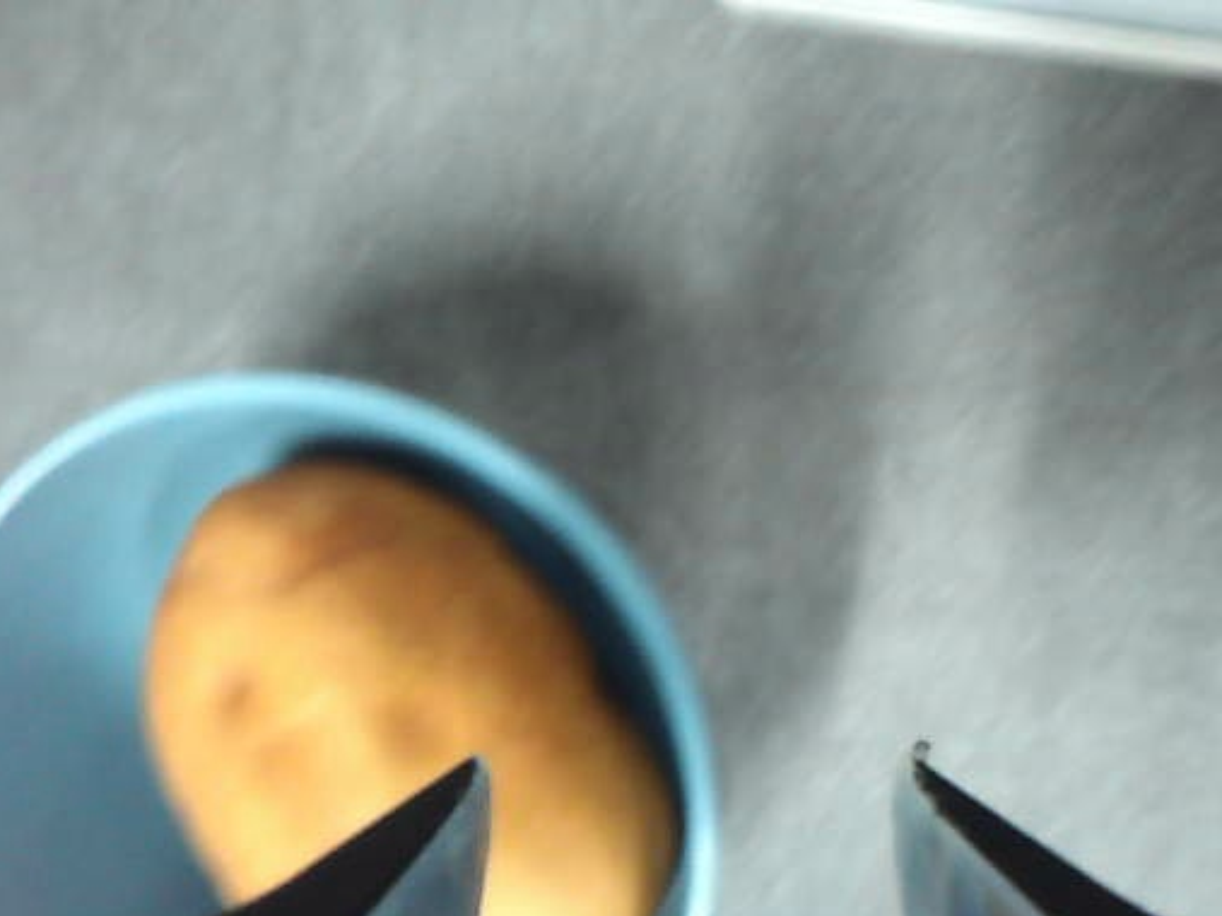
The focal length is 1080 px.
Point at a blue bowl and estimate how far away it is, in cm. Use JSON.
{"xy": [61, 868], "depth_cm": 17.6}
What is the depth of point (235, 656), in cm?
15.8
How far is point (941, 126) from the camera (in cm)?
18.0
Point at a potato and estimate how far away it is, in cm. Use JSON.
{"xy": [355, 639], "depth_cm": 15.2}
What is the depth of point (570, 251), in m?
0.19
